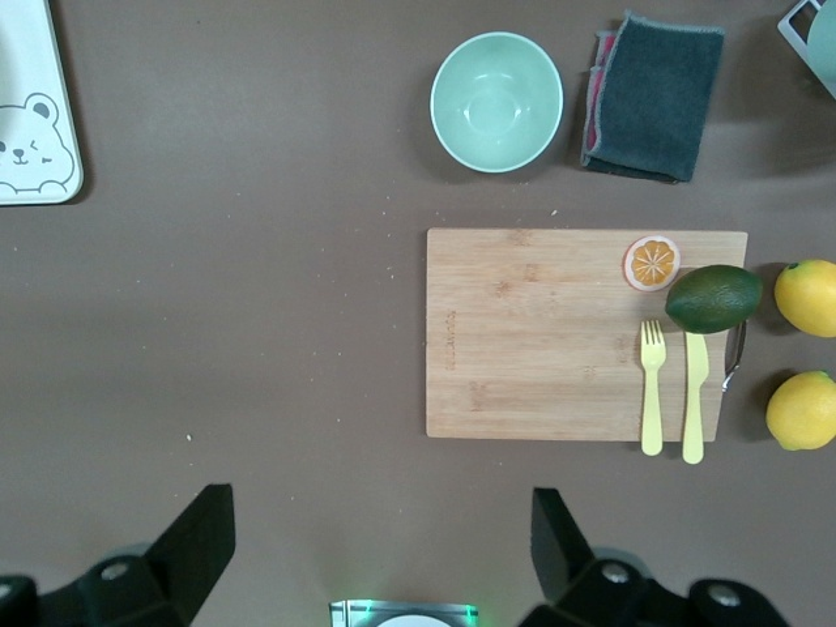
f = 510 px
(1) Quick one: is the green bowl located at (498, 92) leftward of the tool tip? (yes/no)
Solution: No
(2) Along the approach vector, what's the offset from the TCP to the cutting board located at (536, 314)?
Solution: Approximately 38.2 centimetres
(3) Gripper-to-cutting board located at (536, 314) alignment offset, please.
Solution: Right by 13.8 centimetres, up by 1.7 centimetres
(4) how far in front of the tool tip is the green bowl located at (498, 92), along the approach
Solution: Approximately 35.5 centimetres
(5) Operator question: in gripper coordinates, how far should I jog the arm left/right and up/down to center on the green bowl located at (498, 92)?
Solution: Right by 8.9 centimetres, up by 23.8 centimetres
